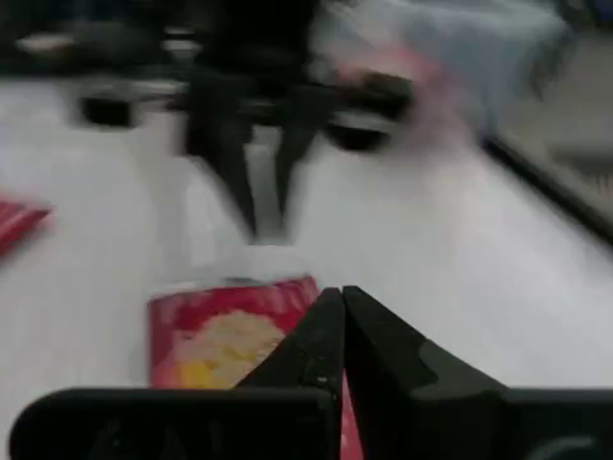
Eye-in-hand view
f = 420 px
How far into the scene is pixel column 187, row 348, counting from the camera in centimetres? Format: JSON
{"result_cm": 21.0}
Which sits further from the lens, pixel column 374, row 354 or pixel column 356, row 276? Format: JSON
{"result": "pixel column 356, row 276"}
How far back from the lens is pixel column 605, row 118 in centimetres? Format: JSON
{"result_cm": 324.5}
